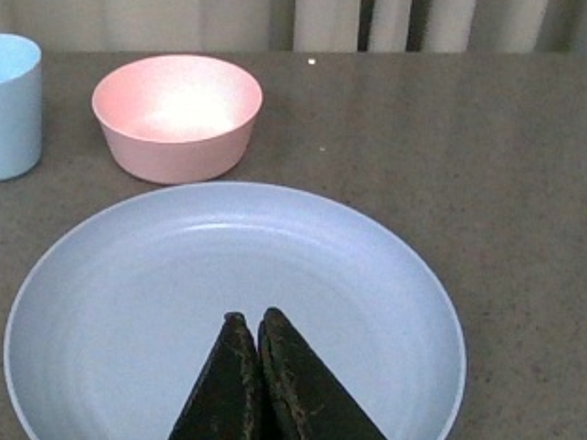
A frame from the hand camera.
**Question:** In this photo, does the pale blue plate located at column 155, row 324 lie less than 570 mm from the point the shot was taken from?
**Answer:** yes

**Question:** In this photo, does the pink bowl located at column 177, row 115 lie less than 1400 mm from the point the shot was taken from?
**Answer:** yes

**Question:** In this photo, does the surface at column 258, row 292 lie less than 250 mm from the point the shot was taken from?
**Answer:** no

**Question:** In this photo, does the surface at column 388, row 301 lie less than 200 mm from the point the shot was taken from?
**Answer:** no

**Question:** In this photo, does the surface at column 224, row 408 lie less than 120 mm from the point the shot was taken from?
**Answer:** yes

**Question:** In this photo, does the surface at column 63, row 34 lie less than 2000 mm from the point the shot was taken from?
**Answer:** yes

